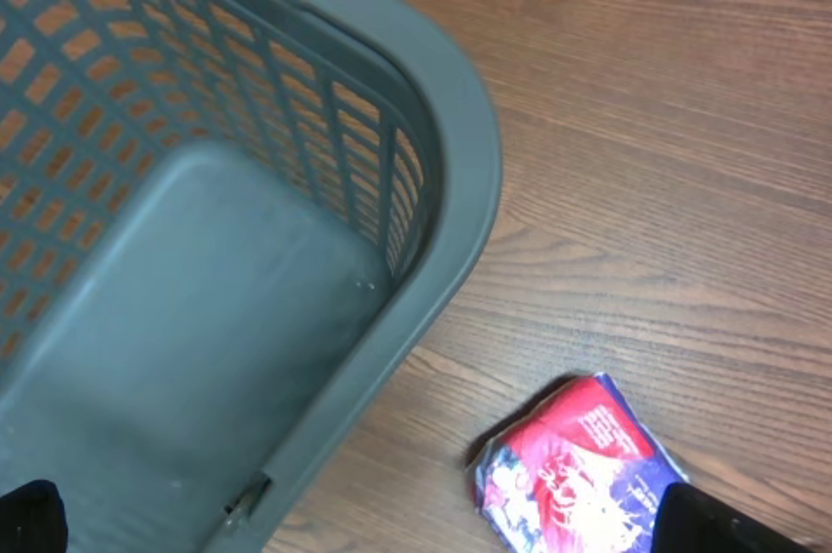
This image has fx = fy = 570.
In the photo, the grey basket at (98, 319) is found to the left of the gripper.
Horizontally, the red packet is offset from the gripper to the right.
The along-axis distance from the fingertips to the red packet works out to nine inches.
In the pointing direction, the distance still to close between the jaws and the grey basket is fourteen inches.
